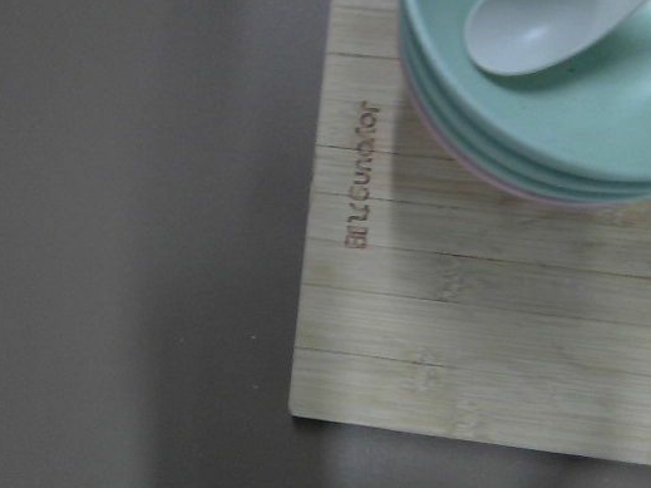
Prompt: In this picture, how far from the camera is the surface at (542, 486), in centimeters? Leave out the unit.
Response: 28.6

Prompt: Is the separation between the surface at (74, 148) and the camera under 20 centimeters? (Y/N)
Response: N.

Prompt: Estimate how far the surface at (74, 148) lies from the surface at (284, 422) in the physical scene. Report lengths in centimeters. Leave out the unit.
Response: 18.1

